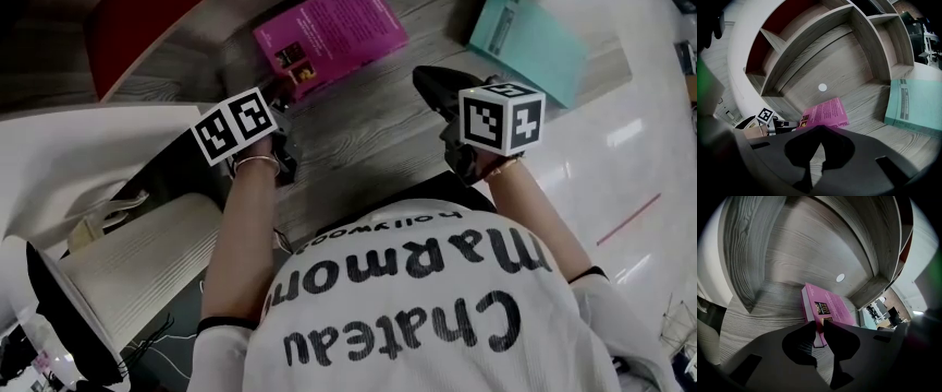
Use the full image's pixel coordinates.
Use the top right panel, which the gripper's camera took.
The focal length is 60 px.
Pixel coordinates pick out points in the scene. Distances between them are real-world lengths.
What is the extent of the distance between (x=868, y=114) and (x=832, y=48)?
322mm

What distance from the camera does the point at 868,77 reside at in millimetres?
268

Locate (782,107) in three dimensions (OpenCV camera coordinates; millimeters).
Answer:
(-278, 71, 375)

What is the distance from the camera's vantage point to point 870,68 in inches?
9.44

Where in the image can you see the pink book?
(824, 113)

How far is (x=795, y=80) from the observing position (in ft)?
1.097

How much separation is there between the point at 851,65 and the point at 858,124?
0.910ft

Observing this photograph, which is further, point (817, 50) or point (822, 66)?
point (822, 66)

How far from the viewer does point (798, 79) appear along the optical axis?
0.330 m

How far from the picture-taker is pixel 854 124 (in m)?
0.174

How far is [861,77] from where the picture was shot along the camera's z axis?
278 mm

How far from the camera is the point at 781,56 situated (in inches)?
6.10

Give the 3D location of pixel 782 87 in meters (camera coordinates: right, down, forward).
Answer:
(-0.272, -0.073, 0.366)

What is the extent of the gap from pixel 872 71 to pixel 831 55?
0.238 metres

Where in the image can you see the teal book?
(917,105)

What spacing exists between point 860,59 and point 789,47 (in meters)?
0.320

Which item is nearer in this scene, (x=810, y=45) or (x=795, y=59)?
(x=810, y=45)

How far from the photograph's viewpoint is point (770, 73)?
193 millimetres

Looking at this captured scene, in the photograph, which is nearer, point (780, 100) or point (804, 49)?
point (804, 49)
